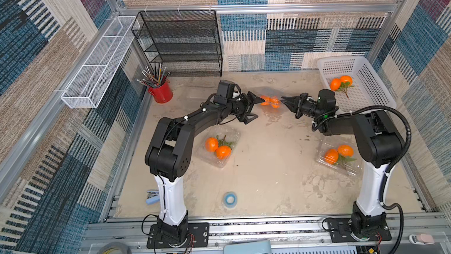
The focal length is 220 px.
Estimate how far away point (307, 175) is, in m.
0.875
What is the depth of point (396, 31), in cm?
100.1
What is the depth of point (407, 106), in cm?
94.1
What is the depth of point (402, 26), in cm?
95.9
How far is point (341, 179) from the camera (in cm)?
86.4
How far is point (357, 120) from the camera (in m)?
0.586
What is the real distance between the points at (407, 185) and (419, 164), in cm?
10.8
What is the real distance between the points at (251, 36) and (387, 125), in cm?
72.9
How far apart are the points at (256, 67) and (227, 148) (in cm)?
53.3
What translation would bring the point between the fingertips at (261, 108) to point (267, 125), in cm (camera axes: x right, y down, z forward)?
3.1, 8.3, 8.0
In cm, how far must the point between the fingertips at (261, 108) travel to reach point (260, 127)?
12.1
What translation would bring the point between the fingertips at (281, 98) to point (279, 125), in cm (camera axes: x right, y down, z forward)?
-0.3, 12.4, 6.3
